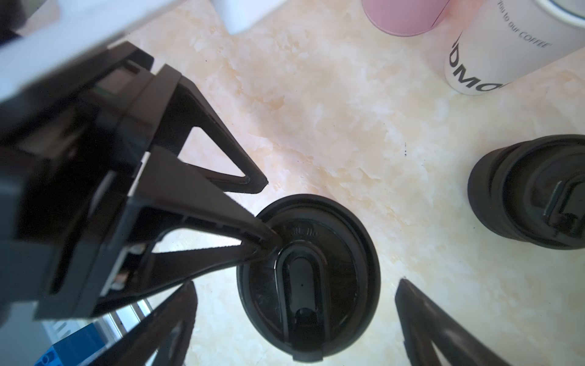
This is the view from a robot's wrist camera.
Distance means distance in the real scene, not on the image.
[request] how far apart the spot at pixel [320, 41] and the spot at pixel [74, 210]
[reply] 27.4 cm.
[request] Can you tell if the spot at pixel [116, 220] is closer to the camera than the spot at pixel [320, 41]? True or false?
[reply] True.
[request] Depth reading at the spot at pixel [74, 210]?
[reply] 6.2 cm.
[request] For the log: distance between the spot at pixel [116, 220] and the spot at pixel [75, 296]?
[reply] 3.0 cm.
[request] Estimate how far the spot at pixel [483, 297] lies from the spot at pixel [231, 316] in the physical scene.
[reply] 27.1 cm.
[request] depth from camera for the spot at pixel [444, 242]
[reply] 21.8 cm.
